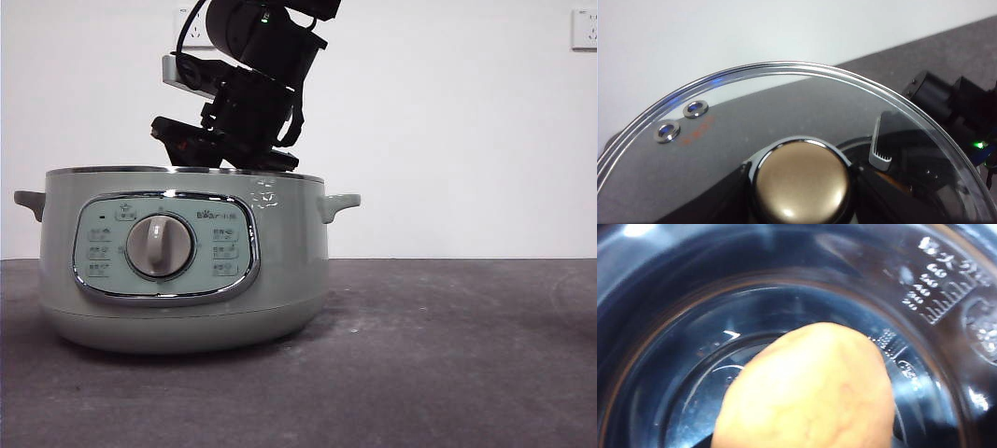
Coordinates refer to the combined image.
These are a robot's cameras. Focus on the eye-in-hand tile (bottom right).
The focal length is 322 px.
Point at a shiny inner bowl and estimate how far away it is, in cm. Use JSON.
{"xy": [673, 380], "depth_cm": 17.9}
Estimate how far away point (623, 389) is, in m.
0.164
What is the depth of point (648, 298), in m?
0.147
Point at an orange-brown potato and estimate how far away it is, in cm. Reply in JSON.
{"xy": [805, 430], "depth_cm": 10.4}
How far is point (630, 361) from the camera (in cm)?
16.1
